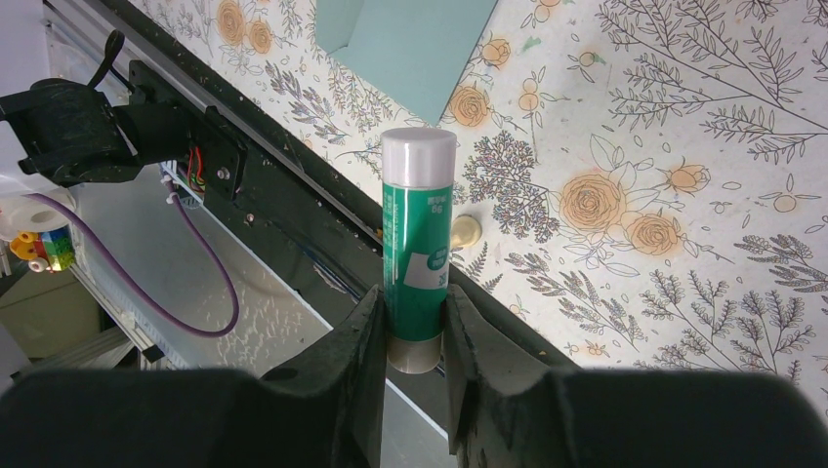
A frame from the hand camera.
> What's the actual width across the green glue stick at (418, 195)? No need to be exact. Say it as you would aloud.
nineteen millimetres
> please estimate depth for the green glue stick at (418, 195)
No need to be exact. Say it as you would aloud.
one hundred eight millimetres
